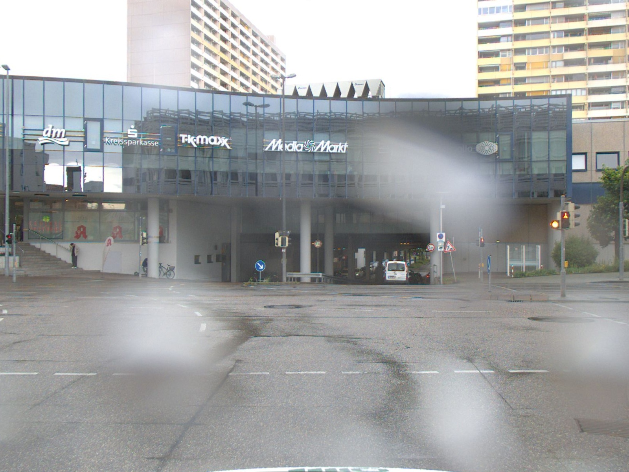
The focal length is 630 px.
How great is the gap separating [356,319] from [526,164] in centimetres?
3529

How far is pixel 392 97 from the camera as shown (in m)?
46.2

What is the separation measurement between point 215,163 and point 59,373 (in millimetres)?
36723

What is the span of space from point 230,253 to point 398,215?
51.0 feet

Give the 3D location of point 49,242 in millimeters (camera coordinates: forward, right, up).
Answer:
(45036, -18914, -469)

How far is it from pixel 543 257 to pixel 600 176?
8203 millimetres

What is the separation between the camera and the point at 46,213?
4509 cm

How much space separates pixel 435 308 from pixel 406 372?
9452 millimetres

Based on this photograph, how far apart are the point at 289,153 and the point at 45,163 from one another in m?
16.3

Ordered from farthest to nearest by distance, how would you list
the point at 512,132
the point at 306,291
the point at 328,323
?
the point at 512,132 → the point at 306,291 → the point at 328,323

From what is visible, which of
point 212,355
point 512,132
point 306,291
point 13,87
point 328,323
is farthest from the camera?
point 512,132

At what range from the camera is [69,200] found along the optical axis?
45.3 m

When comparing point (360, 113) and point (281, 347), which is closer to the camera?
point (281, 347)

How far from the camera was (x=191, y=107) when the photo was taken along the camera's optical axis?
43.1 meters

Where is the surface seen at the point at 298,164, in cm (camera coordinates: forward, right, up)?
(4532, -117, 488)

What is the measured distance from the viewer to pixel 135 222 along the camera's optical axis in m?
50.9

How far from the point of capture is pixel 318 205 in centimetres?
5703

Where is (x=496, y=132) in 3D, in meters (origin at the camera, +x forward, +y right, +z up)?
(45.92, 13.13, 7.08)

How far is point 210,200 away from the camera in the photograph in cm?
5364

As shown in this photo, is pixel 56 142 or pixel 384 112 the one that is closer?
pixel 56 142

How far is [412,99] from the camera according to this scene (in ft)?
152

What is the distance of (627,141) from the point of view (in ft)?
166

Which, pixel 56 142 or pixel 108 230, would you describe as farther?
pixel 108 230
